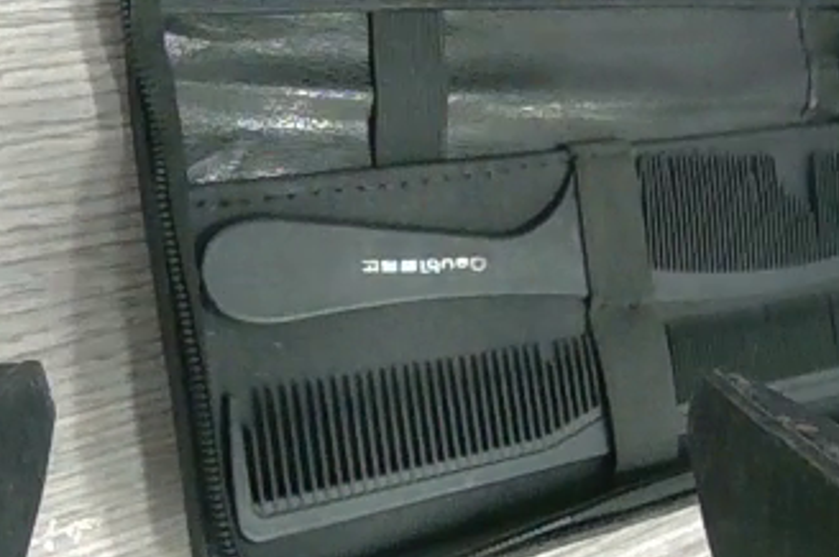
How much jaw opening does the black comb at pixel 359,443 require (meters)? 0.030
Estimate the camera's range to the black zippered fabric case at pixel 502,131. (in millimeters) 258
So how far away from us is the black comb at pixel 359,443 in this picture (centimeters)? 23.2
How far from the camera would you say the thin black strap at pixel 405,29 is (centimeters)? 24.1
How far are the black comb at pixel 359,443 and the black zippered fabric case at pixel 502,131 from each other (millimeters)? 80
